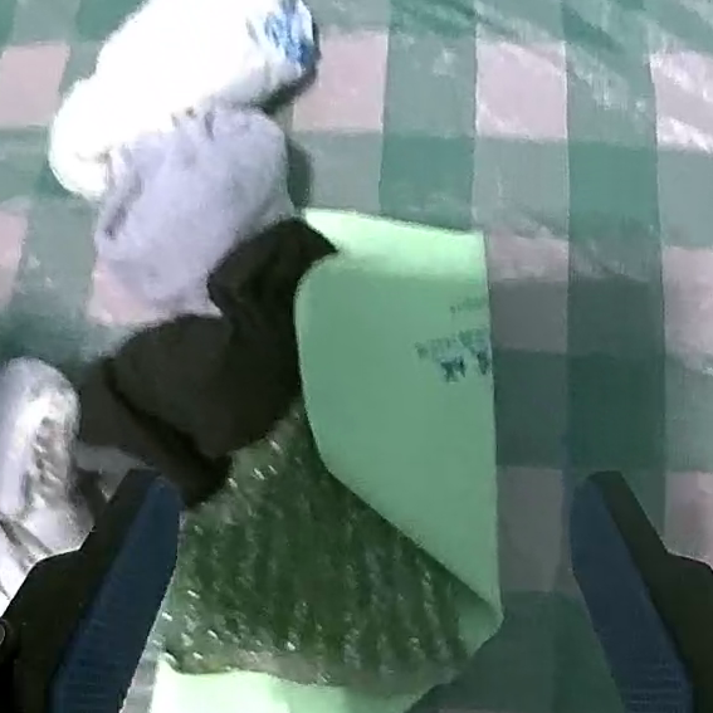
Q1. Quick check: width of the grey sock? Roughly is fine. Answer in a sentence.
A1. The real-world width of the grey sock is close to 6 centimetres.

Q2. what depth is the grey sock at
Roughly is fine. Answer in a sentence.
A2. The depth at the grey sock is 20 centimetres.

